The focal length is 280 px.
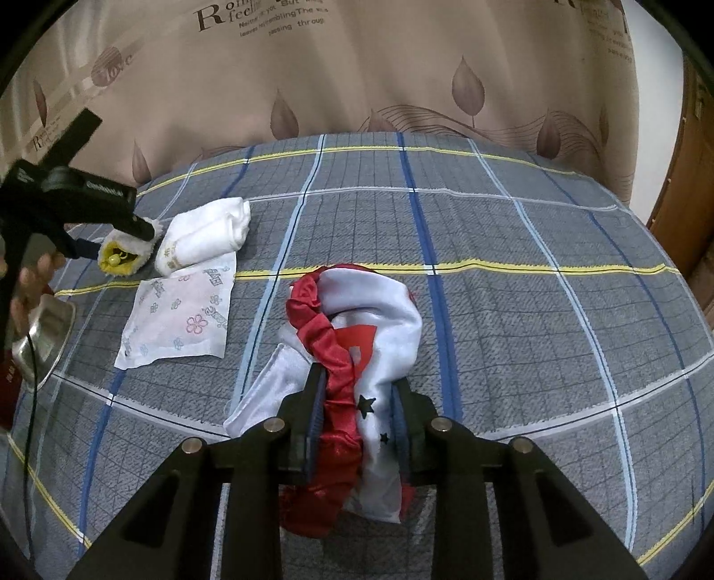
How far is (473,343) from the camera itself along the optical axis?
0.14m

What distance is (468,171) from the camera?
27.3 cm

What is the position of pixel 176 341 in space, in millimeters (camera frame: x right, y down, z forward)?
(-110, 23, 142)

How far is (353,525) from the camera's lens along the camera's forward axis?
3.33 inches

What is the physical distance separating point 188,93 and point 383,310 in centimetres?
43.7

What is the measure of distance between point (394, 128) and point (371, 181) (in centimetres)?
15.8

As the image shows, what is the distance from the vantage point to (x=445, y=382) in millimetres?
124

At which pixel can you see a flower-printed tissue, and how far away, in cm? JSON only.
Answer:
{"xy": [179, 319], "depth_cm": 14.9}

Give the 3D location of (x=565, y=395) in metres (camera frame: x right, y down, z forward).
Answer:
(0.110, 0.049, 0.108)

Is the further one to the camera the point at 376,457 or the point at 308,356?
the point at 308,356

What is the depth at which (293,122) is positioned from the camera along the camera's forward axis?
0.32 meters

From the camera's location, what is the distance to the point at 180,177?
0.33m

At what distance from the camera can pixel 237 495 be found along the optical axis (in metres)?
0.05

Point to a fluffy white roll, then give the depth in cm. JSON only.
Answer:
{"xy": [127, 257], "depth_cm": 19.6}

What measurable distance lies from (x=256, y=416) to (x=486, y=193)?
271mm

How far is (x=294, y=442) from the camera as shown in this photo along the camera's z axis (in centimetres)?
7.1

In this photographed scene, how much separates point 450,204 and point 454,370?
16.2 centimetres

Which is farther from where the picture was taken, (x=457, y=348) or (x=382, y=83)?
(x=382, y=83)

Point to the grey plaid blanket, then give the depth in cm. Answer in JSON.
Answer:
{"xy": [513, 277], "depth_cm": 16.6}

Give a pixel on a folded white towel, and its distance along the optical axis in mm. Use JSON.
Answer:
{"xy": [208, 234], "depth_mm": 182}

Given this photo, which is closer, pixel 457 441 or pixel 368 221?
pixel 457 441
